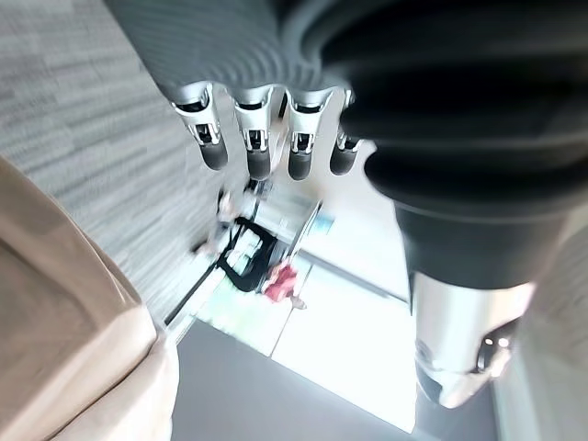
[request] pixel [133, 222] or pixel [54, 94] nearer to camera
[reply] Pixel [54, 94]
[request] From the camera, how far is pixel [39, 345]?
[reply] Around 28.3 centimetres
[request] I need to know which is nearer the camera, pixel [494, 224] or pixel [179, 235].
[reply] Pixel [494, 224]
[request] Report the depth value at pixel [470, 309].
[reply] Around 9.8 centimetres
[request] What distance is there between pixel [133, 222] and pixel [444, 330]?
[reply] Around 115.7 centimetres
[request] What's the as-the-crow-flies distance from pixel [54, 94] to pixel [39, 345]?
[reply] Around 59.0 centimetres
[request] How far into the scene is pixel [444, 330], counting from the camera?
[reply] Around 11.5 centimetres
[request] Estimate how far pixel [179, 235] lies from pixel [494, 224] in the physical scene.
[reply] Around 153.4 centimetres
